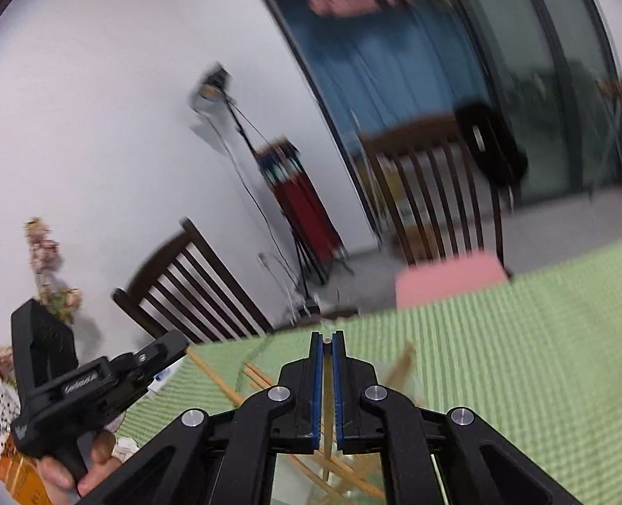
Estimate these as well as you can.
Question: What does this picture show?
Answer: A tilted view of a room shows a black gripper over a green-covered table with wooden sticks, a hand holding another black device at the left, and two wooden chairs behind.

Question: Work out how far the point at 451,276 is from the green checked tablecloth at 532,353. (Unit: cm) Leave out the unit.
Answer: 55.8

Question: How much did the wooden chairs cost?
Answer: I can't tell what the chairs cost from a photo.

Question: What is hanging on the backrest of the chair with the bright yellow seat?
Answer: The chair's seat is pink, not yellow, and a black item hangs on its backrest.

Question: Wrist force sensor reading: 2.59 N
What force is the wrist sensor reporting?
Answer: The wrist sensor is reporting 2.59 N.

